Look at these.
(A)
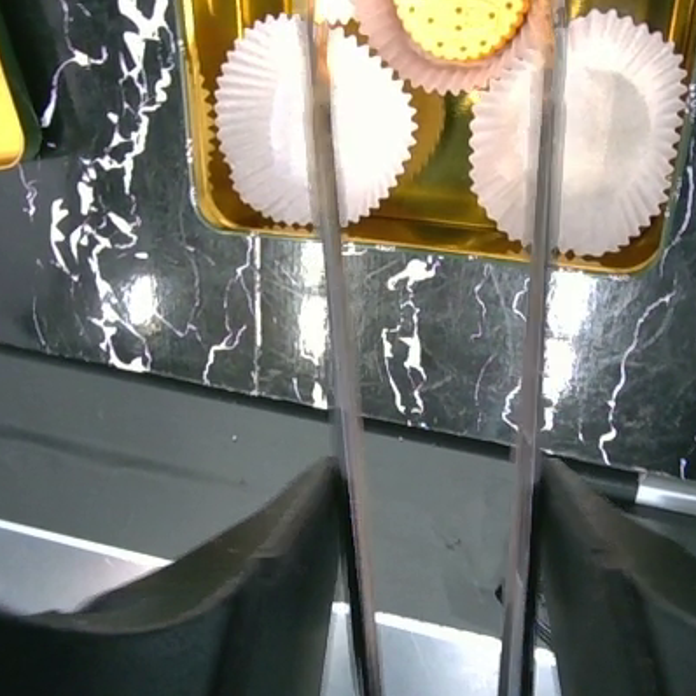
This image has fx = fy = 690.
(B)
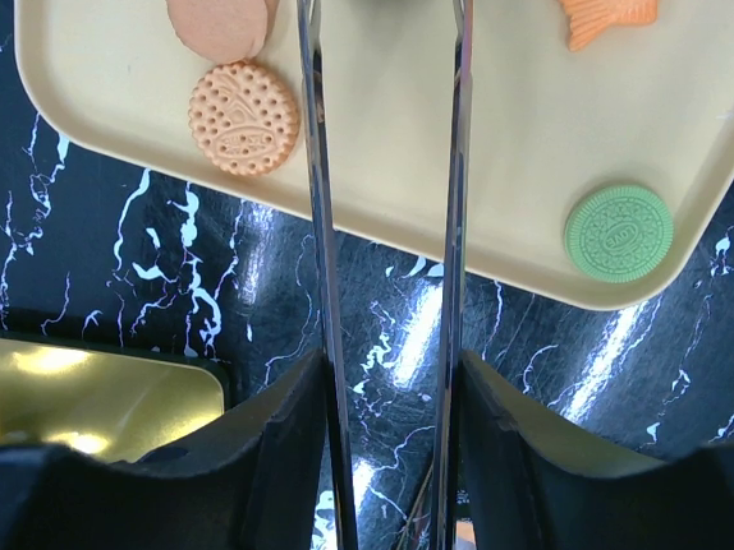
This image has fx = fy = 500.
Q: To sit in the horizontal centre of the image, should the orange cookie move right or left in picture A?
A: left
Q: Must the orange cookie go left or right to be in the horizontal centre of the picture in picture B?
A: right
